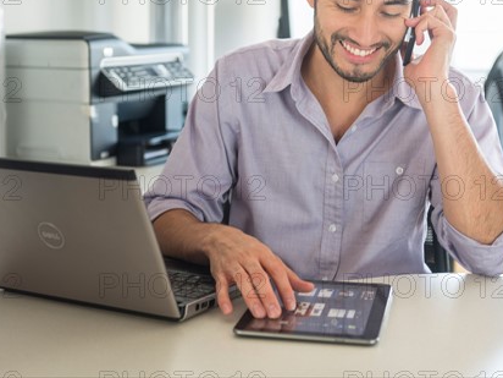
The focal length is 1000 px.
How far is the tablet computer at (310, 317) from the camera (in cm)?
135.3
